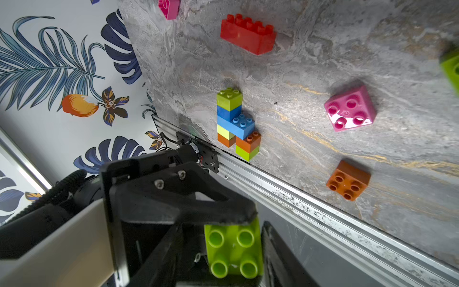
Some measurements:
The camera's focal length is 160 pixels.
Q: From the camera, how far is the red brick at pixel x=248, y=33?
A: 0.181 metres
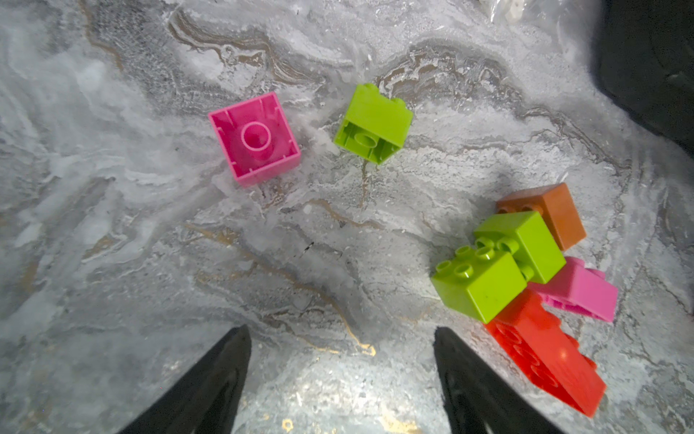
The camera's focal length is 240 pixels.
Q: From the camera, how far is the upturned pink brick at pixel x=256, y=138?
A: 0.120 metres
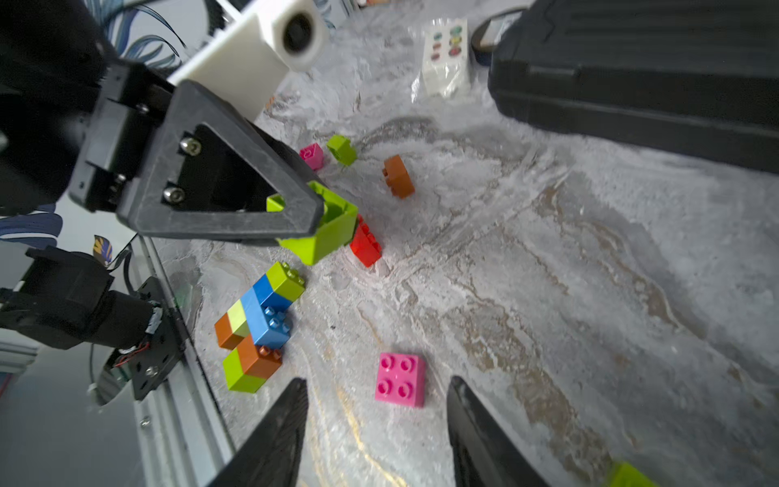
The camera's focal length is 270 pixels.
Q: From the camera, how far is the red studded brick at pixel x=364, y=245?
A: 0.266 metres
